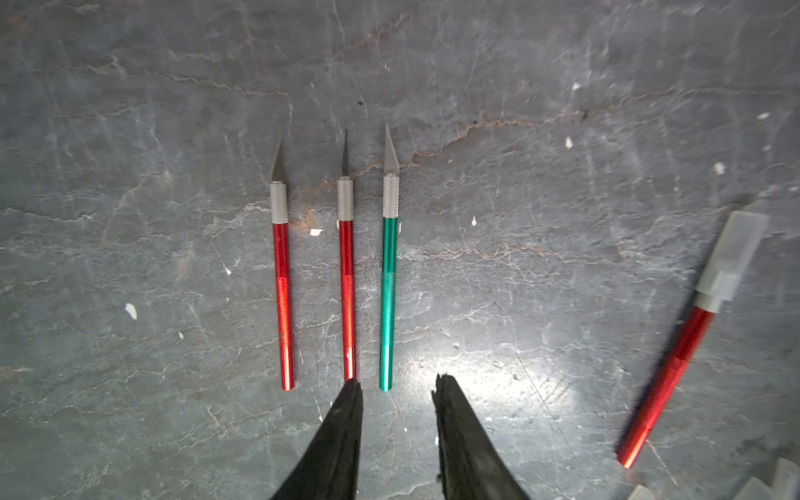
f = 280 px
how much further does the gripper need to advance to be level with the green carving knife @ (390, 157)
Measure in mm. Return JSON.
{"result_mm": 83}
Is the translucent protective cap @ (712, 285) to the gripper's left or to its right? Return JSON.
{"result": "right"}
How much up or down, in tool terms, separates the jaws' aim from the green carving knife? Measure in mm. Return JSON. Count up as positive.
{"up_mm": 58}
